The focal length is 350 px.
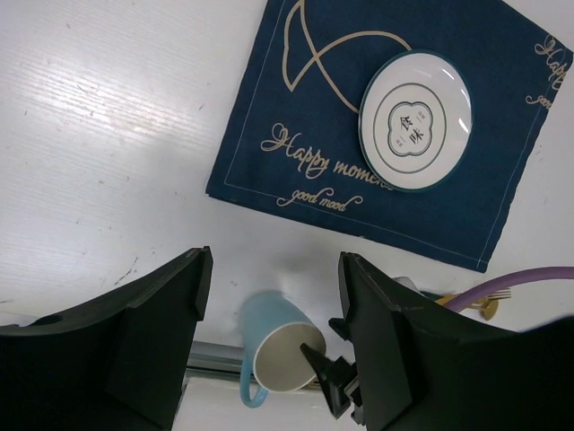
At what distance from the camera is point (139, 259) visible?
0.397 meters

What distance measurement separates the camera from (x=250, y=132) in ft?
1.328

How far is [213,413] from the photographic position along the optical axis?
1.517 feet

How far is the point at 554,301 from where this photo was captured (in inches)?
25.55

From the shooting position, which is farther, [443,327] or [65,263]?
[65,263]

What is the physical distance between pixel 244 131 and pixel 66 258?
0.236m

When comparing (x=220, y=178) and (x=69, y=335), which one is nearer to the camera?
(x=69, y=335)

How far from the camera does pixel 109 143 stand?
1.190 ft

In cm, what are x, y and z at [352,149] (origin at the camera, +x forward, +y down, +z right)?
(45.1, -8.9, 8.4)

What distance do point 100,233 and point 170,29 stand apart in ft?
0.741

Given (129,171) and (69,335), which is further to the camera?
(129,171)

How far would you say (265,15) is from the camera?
1.259ft

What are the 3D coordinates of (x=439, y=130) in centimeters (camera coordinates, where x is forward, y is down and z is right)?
(48.4, -12.2, 21.1)

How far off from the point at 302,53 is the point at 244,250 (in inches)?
9.51

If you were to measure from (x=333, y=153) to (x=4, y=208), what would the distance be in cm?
36.0

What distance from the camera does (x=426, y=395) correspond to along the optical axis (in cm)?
6.4

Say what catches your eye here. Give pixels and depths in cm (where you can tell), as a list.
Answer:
- cable (538, 274)
- fork (492, 296)
- plate (415, 120): 46.9 cm
- placemat (269, 118): 40.9 cm

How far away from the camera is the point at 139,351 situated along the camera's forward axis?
0.088 m
